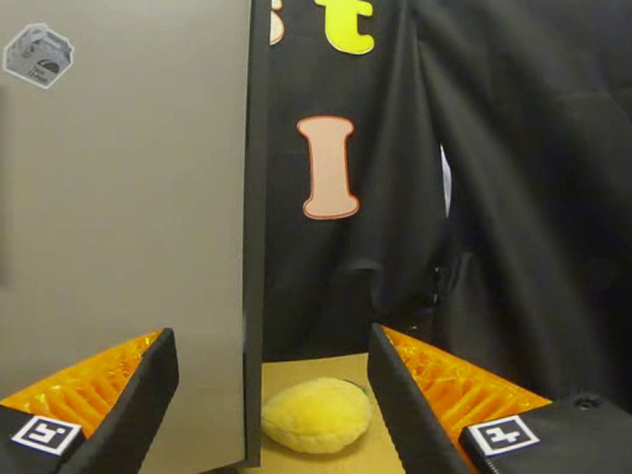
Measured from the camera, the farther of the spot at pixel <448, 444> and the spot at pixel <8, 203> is the spot at pixel <8, 203>.
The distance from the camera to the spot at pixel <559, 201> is 72 centimeters.
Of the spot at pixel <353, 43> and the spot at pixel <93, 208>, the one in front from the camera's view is the spot at pixel <93, 208>.
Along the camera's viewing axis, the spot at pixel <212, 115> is 27 centimeters out.
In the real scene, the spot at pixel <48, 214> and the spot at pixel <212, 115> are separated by 14 centimeters, point to point.
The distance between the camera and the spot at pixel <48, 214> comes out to 22 centimeters.
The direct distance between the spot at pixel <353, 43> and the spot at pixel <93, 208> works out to 110 centimeters.
